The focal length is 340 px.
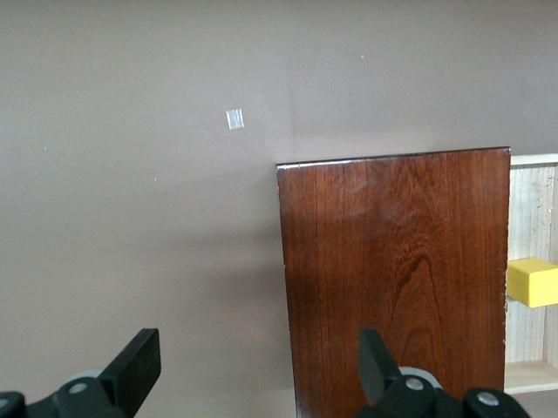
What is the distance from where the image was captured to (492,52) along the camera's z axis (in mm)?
545

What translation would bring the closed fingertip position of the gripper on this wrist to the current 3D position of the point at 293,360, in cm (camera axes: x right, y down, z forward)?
(2.4, 10.7, 22.1)

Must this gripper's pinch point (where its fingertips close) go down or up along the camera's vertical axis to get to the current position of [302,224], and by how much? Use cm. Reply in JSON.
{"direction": "up", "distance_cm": 5.0}

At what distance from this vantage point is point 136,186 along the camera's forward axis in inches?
21.76

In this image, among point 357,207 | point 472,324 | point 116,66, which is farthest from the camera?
point 116,66

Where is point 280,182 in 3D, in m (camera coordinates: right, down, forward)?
(-0.001, -0.032, 0.355)

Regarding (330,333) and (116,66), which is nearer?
(330,333)

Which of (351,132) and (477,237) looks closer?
(477,237)

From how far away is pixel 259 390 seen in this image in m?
0.62

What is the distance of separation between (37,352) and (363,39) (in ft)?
2.51

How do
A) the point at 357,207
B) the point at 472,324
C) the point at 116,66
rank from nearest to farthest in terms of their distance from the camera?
the point at 357,207
the point at 472,324
the point at 116,66

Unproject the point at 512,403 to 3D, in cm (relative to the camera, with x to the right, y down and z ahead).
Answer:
(6.5, 5.4, 9.4)

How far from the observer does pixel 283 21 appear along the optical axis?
1.716 ft

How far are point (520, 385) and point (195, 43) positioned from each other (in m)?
0.69

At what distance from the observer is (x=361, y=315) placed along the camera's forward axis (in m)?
0.38

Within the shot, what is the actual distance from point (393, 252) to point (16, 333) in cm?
64.3

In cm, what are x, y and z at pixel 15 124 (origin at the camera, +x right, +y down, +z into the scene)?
(-42.2, -13.9, 53.0)

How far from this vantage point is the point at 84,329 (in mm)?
586

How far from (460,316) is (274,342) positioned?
0.33 metres

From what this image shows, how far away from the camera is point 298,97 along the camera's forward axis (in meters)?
0.54

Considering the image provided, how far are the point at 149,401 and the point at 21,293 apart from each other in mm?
293

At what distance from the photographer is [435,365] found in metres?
0.40

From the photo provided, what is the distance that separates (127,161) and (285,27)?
33.0cm

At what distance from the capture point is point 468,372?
15.73 inches

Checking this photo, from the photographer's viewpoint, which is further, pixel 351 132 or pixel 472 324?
pixel 351 132

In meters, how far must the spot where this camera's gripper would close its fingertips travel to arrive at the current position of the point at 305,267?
0.21

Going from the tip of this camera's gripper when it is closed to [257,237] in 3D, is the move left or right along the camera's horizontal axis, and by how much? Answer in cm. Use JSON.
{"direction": "left", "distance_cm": 3.0}
